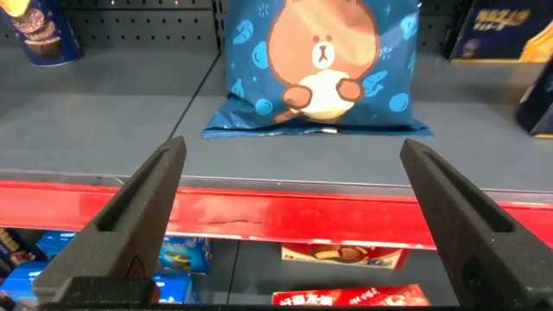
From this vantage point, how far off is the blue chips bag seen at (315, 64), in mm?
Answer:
Roughly 214 mm.
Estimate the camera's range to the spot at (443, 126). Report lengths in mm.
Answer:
Roughly 264 mm.
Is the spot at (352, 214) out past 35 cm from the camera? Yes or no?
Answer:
No.
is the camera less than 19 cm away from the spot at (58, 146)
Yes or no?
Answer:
No.
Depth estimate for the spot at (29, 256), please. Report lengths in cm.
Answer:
Roughly 55.9 cm.
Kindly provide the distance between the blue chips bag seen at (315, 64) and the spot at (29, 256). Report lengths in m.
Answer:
Roughly 0.681 m.
